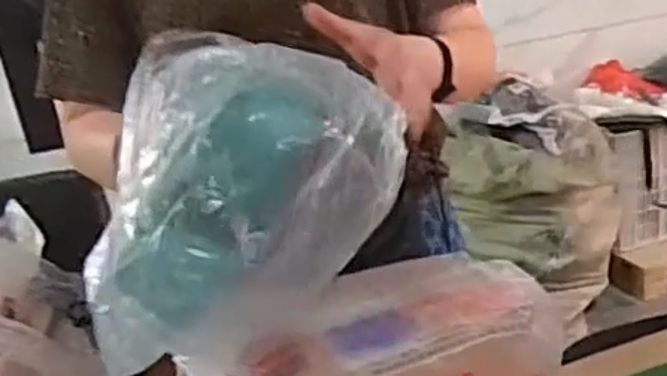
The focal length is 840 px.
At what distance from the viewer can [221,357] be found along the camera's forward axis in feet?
2.31

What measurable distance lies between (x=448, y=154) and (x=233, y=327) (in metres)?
1.44

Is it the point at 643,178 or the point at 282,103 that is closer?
the point at 282,103

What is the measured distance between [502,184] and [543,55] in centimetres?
85.1

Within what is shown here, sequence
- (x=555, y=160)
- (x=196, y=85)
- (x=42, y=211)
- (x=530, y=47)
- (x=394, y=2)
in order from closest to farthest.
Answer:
1. (x=196, y=85)
2. (x=394, y=2)
3. (x=42, y=211)
4. (x=555, y=160)
5. (x=530, y=47)

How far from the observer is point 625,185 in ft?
8.36

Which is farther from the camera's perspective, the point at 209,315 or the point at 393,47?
the point at 393,47

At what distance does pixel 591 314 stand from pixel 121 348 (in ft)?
7.17

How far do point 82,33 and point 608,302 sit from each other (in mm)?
1957

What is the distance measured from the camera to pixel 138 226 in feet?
2.03

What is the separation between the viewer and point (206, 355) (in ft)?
2.29

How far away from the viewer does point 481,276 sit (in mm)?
794

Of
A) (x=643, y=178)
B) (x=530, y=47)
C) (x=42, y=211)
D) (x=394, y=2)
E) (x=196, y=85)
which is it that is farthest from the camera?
(x=530, y=47)

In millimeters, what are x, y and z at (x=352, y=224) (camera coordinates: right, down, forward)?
(15, 28, 640)

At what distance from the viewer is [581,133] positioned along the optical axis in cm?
237.1

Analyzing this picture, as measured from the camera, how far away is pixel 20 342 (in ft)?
3.37

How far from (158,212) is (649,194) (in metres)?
2.21

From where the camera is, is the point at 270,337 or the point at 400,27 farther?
the point at 400,27

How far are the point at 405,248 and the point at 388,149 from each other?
40.9 centimetres

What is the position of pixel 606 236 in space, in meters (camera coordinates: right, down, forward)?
(0.815, 0.142, 2.427)

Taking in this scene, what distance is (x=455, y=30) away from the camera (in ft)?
3.36

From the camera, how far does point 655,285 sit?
7.984 ft

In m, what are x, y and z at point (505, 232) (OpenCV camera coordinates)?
(0.490, 0.124, 2.361)
